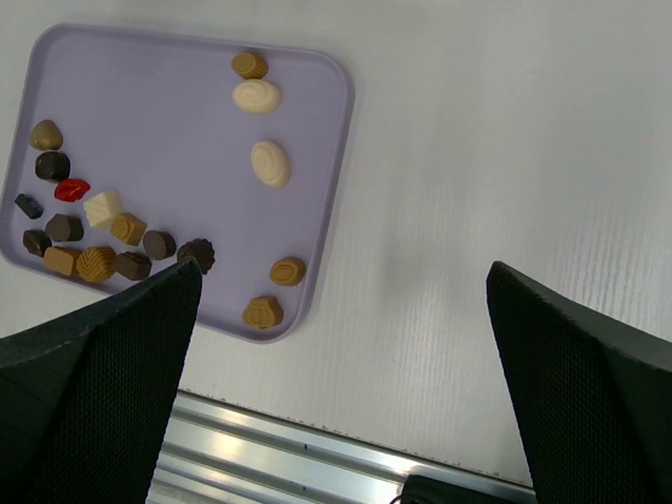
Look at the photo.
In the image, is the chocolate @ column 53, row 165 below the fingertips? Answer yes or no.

no

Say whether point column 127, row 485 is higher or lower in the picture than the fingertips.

lower

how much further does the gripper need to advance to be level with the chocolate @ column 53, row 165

20.7 cm

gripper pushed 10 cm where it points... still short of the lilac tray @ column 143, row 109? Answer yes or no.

yes

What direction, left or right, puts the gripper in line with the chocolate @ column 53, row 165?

left

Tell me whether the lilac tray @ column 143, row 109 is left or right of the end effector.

left

